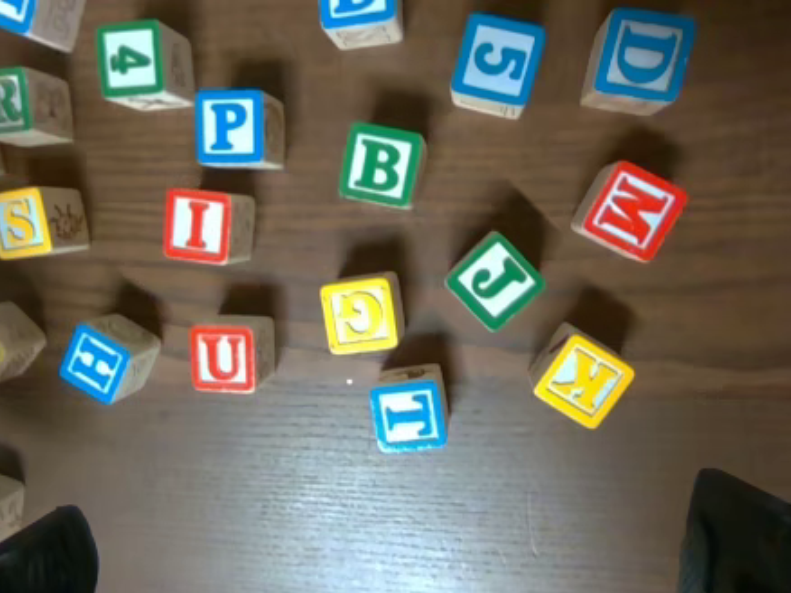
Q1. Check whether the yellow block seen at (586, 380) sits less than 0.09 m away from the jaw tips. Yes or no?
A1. no

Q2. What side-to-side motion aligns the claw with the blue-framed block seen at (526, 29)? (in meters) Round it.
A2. 0.06 m to the right

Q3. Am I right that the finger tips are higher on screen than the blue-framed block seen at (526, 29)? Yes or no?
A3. no

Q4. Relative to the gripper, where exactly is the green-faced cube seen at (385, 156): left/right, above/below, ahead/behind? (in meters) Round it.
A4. 0.01 m to the right, 0.03 m up, 0.17 m forward

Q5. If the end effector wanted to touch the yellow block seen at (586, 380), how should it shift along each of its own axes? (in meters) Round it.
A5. 0.09 m to the right, 0.05 m down, 0.14 m forward

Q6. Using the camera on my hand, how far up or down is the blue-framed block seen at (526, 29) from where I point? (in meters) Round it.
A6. 0.08 m up

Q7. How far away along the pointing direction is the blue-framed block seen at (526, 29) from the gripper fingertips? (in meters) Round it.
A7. 0.17 m

